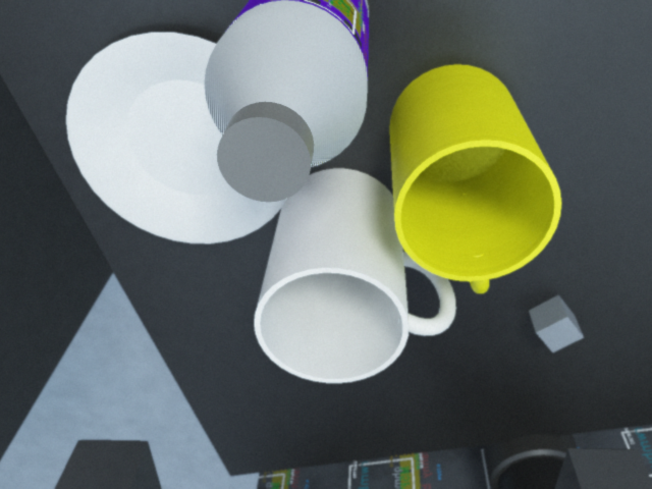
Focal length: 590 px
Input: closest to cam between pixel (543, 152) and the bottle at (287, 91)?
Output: bottle at (287, 91)
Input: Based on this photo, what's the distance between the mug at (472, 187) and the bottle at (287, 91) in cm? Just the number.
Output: 21.2
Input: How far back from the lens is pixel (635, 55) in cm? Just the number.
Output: 34.4
